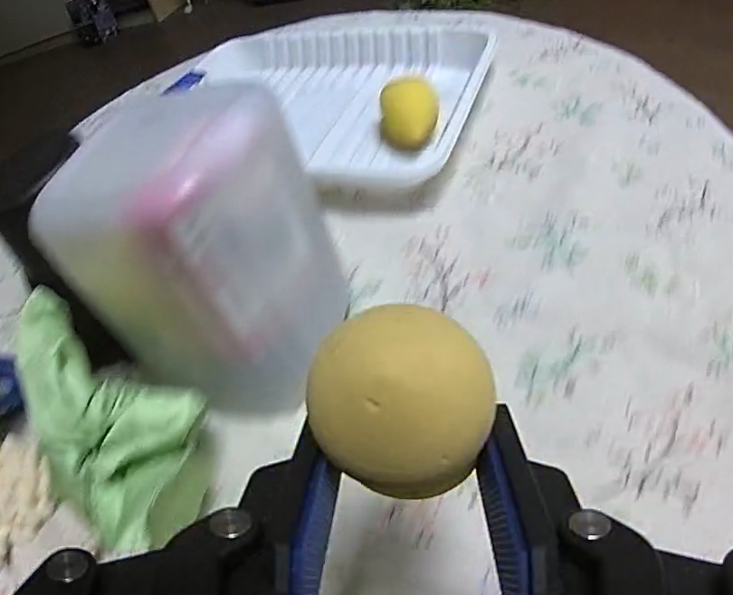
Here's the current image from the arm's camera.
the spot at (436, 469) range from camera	3.5 inches
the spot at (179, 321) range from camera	8.1 inches
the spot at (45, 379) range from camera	8.0 inches
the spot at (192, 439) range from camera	8.3 inches
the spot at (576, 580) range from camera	2.8 inches
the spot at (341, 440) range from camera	3.8 inches
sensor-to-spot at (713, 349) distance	8.5 inches
